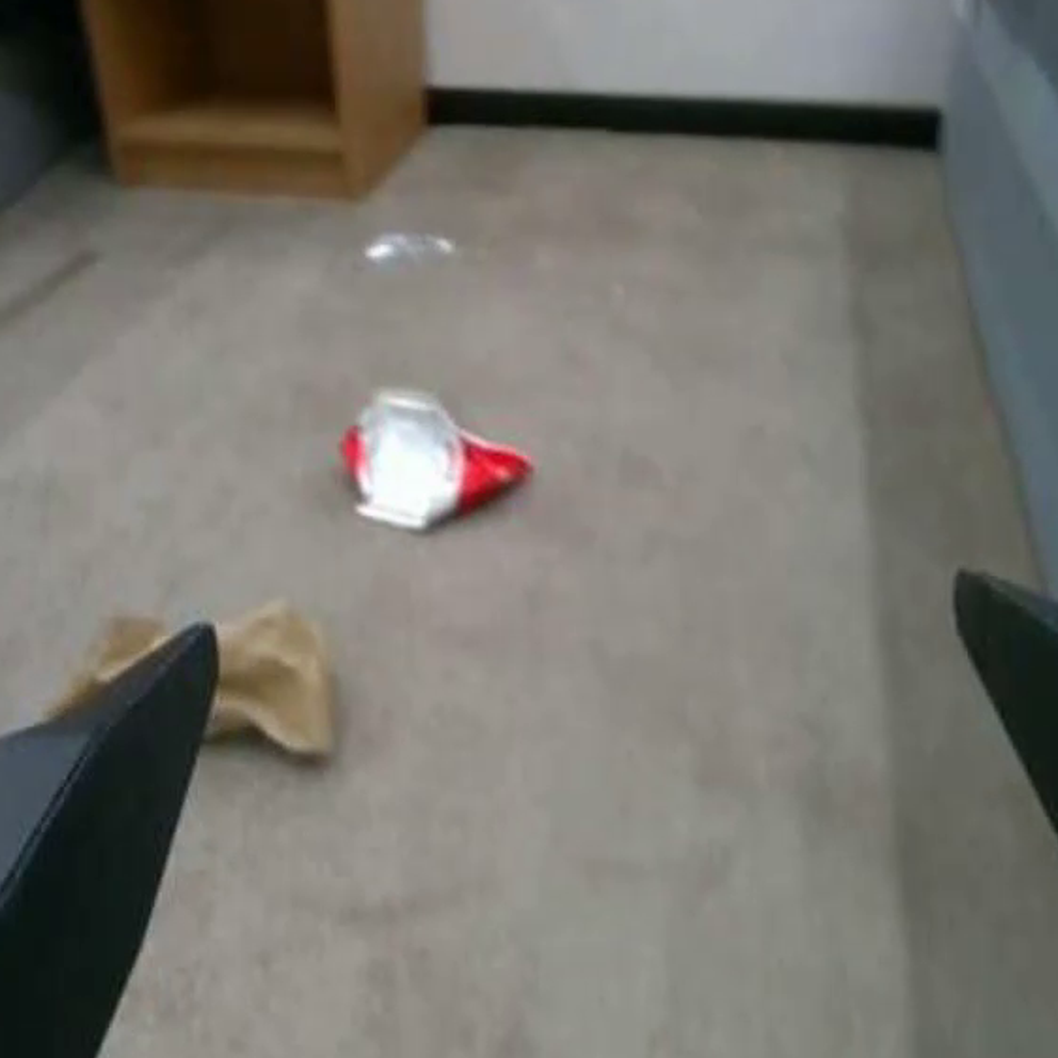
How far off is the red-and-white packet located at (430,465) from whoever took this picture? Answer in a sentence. The z-distance from the camera to the red-and-white packet located at (430,465) is 766 millimeters.
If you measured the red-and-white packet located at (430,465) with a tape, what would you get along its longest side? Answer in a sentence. In real life, the red-and-white packet located at (430,465) is about 125 millimeters long.
